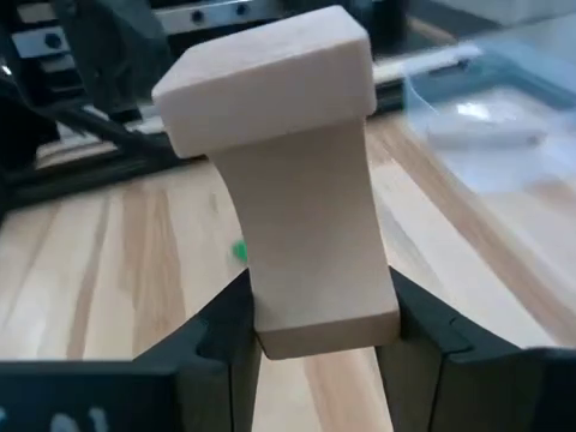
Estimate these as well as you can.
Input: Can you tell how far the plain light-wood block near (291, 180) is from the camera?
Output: 0.080 m
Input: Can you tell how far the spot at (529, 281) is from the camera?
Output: 0.321 m
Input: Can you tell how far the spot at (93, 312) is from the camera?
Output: 0.352 m
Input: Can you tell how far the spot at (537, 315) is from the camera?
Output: 0.298 m
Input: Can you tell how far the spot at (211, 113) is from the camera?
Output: 0.067 m
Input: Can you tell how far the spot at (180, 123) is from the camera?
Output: 0.068 m
